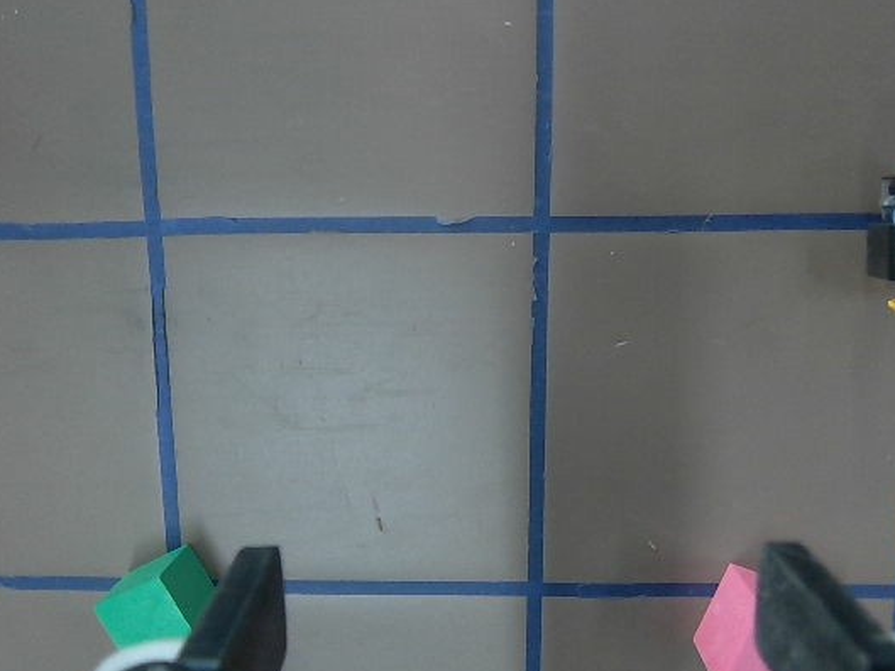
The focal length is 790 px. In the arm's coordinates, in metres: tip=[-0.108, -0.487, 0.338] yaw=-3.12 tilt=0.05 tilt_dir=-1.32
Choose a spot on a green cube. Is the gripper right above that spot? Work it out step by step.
Green cube: pixel (156, 604)
Going straight down, the gripper lands at: (500, 348)
Offset right in the picture ≈ -0.209 m
Offset up in the picture ≈ -0.149 m
Picture right, in the arm's axes = (cos(yaw), sin(yaw)) = (cos(-3.12), sin(-3.12)) = (-1.000, -0.022)
Picture up, in the arm's axes = (-sin(yaw), cos(yaw)) = (0.022, -1.000)
Move = offset right × picture right + offset up × picture up = -0.209 × (-1.000, -0.022) + (-0.149) × (0.022, -1.000) = (0.206, 0.154) m
Goal = tip + move = (-0.108, -0.487) + (0.206, 0.154) = (0.098, -0.333) m
Distance to move = √(0.206² + 0.154²) = 0.257 m
Lined up (within 0.02 m)? 0.257 ≥ 0.02, so no
